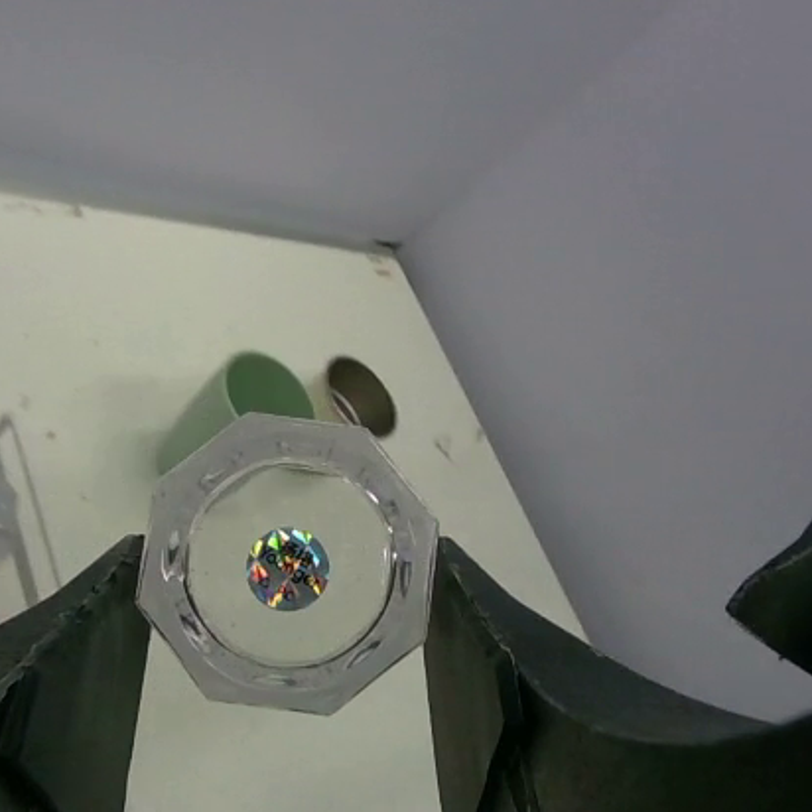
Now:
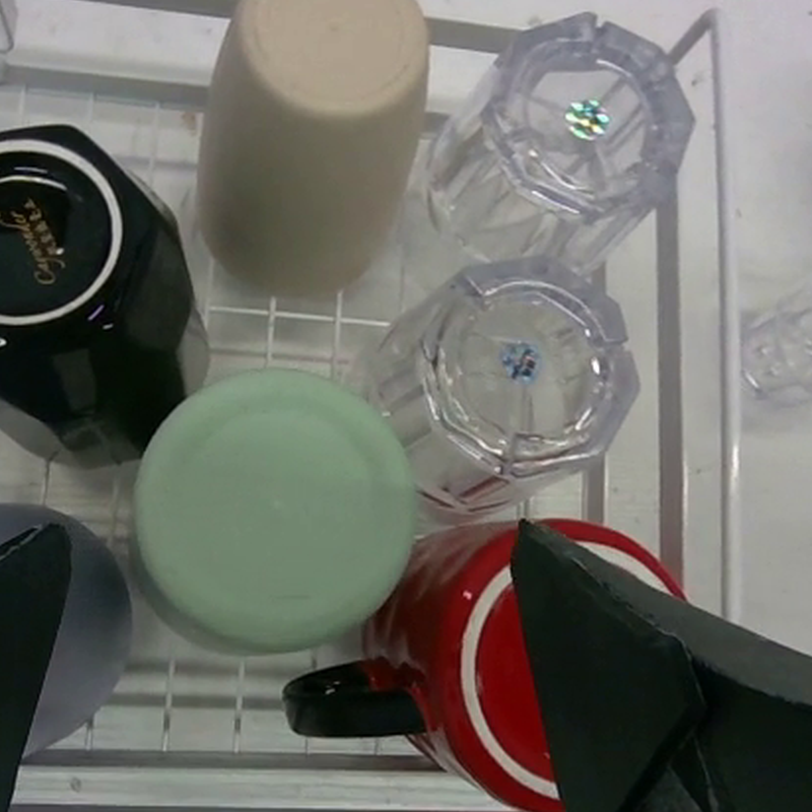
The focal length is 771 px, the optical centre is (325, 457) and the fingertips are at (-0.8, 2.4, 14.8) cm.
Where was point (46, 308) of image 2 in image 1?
out of view
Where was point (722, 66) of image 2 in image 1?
[25, 452]
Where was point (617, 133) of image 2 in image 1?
out of view
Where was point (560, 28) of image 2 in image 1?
out of view
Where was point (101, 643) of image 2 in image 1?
out of view
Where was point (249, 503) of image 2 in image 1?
out of view
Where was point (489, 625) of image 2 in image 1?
out of view
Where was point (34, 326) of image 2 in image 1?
out of view
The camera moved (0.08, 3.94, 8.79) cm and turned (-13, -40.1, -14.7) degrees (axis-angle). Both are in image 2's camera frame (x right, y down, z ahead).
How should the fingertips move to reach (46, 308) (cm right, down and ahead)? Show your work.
Same point in image 1: out of view, so can't triangulate
Depth ≈ 17.4 cm
Right of the camera = (x − centre x) × depth / focal length = (46 − 325) × 17.4 / 771 = -6.3 cm
Down from the camera = (y − centre y) × depth / focal length = (308 − 457) × 17.4 / 771 = -3.4 cm
From the fingertips = (right, down, depth) − fingertips = (-6.3, -3.4, 17.4) − (-0.8, 2.4, 14.8) = (-5.5, -5.8, 2.6) cm
If I closed now, would that point be between the fingertips? no
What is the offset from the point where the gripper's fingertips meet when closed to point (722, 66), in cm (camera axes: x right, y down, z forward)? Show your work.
Same point in image 1: (25, 452)
Lens distortion: small
Without the rotation = (25, 452) rotated by (13, 40.1, 14.7) degrees = (620, 264)
Shift in y = 264 − 66 = 198 px
Pixels from centre = 264 − 457 = -193 px
Depth = (focal length × move down − pixels from centre × move ahead) / shift = (771 × 3.94 − (-193) × 8.79) / 198 = (3037.74 − (-1696.47)) / 198 = 4734.21 / 198 = 23.9 cm
Right of the camera ≈ 12.5 cm
Down from the camera ≈ -12.3 cm
From the fingertips = (right, down, depth) − fingertips = (12.5, -12.3, 23.9) − (-0.8, 2.4, 14.8) = (13.3, -14.7, 9.1) cm
If I closed now, would that point be between the fingertips? no
